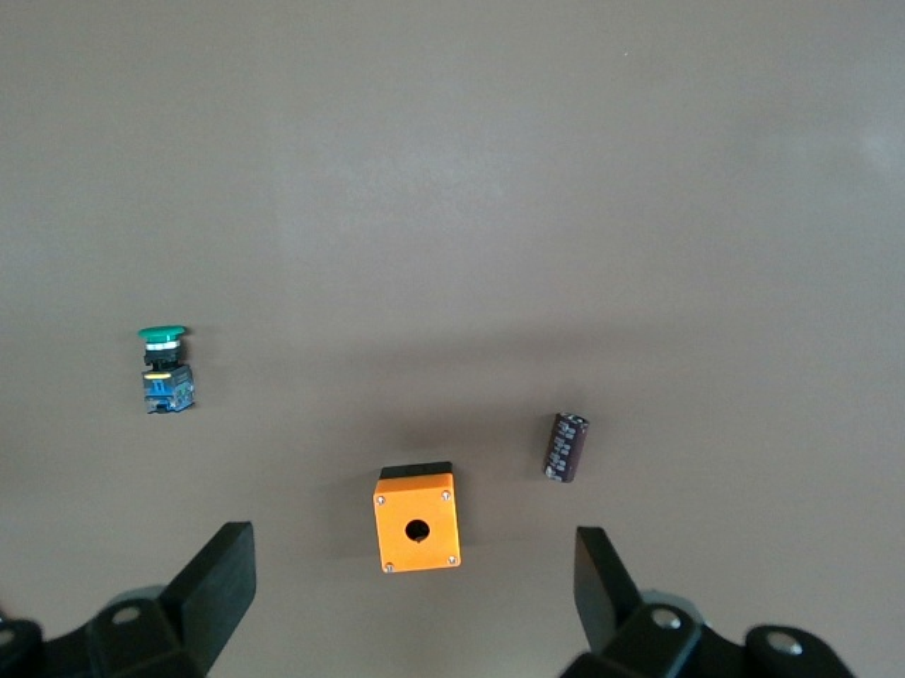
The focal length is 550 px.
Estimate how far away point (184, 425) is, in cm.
53.2
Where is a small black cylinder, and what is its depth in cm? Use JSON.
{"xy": [570, 427], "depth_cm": 52.2}
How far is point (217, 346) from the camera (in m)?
0.521
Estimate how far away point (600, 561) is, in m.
0.127
